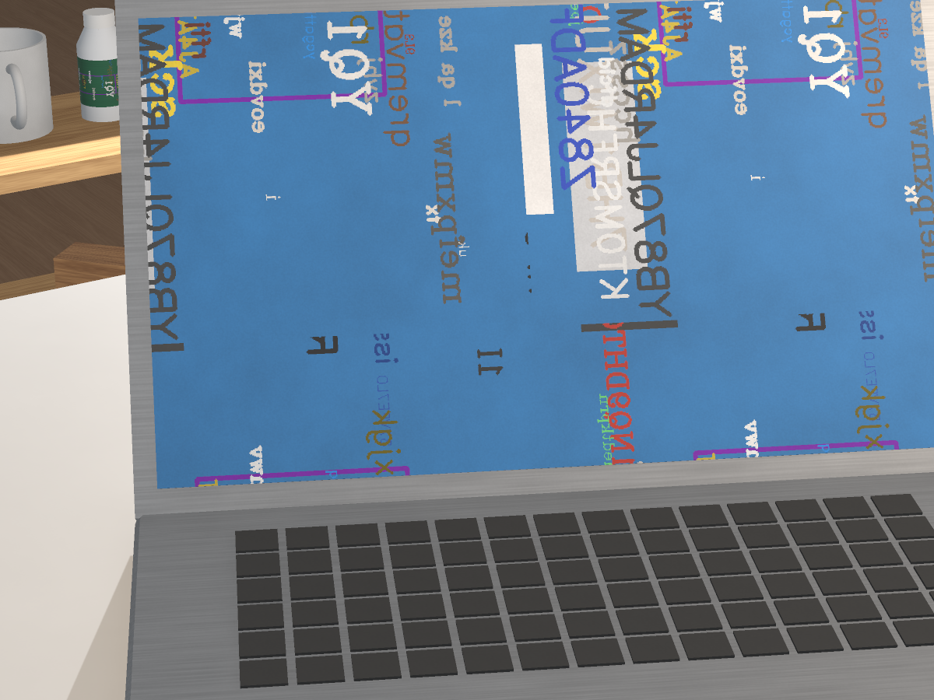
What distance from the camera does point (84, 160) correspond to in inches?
80.47

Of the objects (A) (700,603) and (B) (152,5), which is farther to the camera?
(B) (152,5)

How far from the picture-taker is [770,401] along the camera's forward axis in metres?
0.883

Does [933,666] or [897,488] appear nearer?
[933,666]

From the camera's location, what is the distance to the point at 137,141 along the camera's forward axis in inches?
34.55

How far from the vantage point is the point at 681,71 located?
0.902m

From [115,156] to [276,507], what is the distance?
1251 millimetres

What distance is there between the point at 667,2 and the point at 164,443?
272mm

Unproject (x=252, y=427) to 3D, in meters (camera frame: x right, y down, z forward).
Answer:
(-0.084, 0.030, 0.862)

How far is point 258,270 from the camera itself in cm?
87.3

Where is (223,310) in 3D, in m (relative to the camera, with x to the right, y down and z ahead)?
(-0.096, -0.015, 0.869)

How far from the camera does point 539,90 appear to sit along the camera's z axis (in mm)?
896

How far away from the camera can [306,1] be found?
893mm

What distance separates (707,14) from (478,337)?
16.6 centimetres

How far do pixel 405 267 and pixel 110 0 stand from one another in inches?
135.07

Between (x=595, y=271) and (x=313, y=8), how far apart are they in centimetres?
15.6

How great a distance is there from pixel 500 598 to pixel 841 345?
7.56 inches

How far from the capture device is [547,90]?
35.27 inches

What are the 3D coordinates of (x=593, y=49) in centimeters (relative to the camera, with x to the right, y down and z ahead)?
(5.2, -12.3, 90.1)

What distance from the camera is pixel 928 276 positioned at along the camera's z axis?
0.897m
